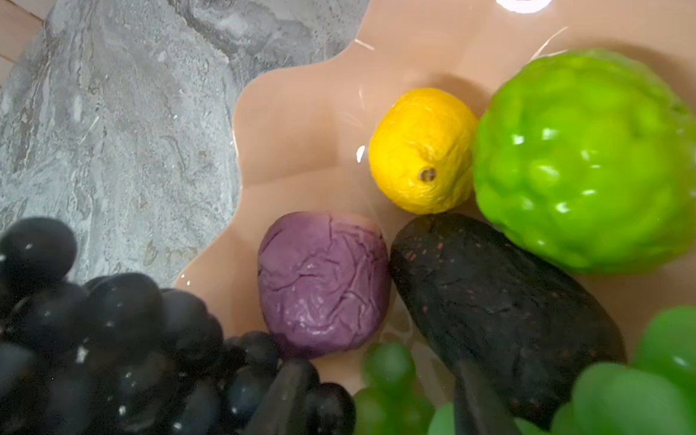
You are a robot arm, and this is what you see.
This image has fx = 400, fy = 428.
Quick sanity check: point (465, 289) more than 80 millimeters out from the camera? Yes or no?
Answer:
yes
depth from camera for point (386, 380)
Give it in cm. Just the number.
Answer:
15.6
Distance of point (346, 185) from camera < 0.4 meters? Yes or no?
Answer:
yes
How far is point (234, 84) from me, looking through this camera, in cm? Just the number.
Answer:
29.9
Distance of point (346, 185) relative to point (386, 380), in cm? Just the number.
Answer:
9.0
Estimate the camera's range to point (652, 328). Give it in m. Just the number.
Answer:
0.087
